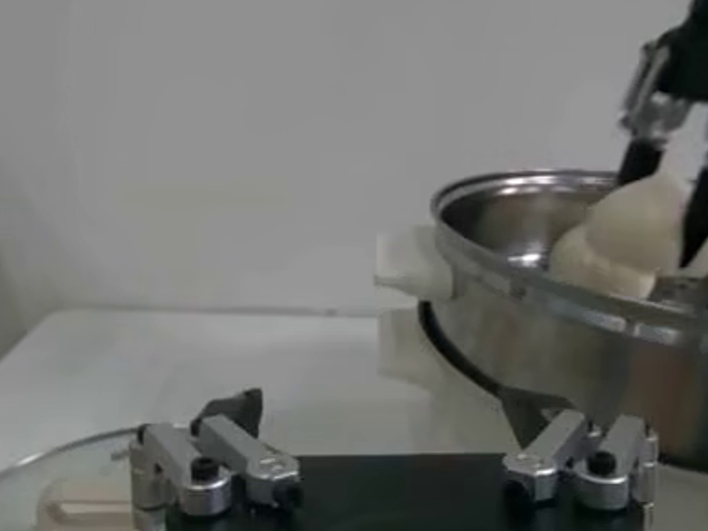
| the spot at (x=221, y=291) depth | 28.1 inches |
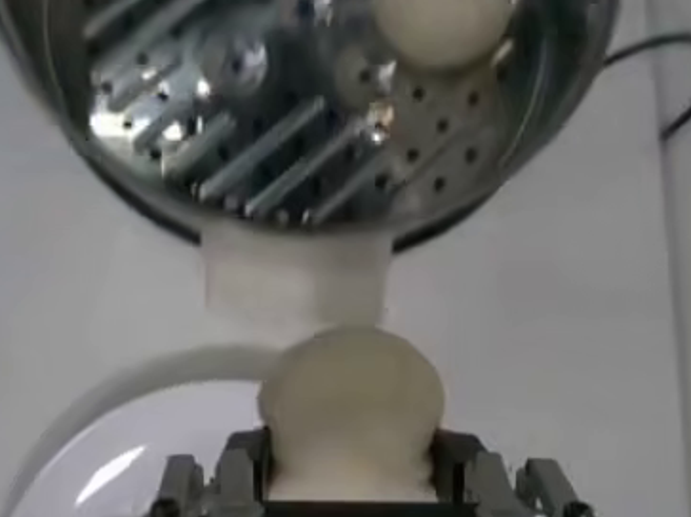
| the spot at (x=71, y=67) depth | 13.0 inches |
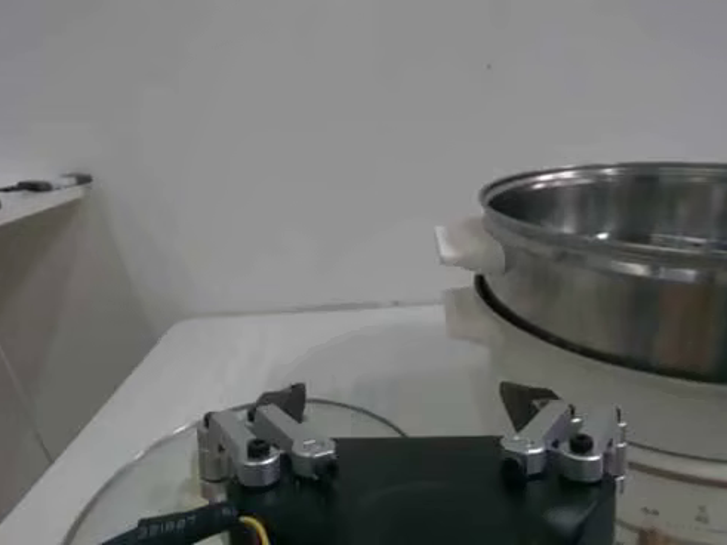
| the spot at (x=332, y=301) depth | 28.8 inches |
